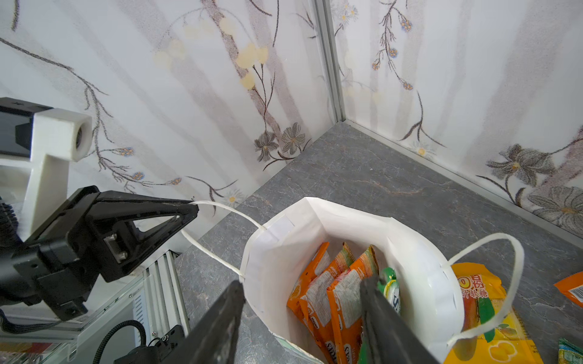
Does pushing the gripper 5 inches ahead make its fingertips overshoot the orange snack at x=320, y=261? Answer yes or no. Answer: no
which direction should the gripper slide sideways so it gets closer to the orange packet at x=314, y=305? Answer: right
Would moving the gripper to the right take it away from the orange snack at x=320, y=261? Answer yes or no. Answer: no
